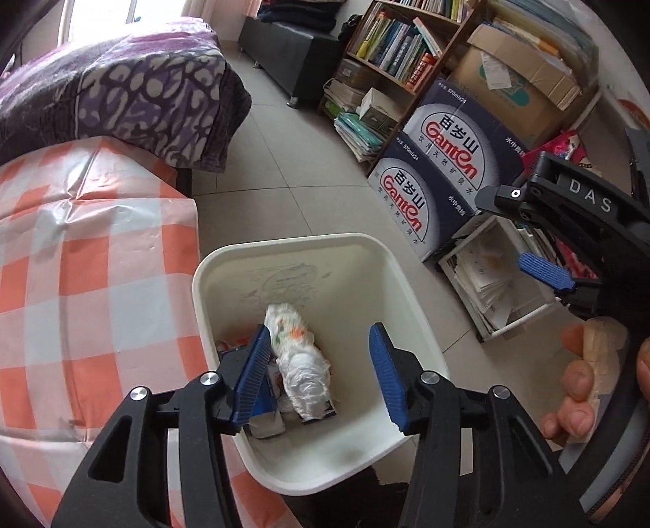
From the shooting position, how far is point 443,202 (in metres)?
0.622

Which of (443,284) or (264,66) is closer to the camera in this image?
(443,284)

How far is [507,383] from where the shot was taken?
2.039 feet

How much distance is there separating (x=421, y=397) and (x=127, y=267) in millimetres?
227

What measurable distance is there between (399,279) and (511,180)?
0.465 metres

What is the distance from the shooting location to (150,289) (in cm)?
17.1

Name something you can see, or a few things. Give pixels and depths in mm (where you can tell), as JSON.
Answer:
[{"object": "white bin", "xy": [410, 325], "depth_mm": 273}, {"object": "checked tablecloth", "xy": [81, 284]}]

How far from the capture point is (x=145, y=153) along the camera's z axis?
33.3cm

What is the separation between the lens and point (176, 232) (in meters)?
0.208

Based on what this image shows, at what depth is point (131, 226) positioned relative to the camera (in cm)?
18.8

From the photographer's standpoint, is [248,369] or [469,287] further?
[469,287]

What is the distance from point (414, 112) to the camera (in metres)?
0.622

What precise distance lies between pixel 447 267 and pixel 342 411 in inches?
21.05

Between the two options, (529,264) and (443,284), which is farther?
(443,284)

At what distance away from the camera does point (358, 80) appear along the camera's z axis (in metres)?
0.804

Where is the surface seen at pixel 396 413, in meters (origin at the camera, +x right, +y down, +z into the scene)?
(0.026, 0.049, 0.072)

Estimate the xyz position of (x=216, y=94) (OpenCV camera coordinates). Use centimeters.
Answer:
(-18.4, -31.1, 33.6)

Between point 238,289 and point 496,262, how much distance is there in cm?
78.0
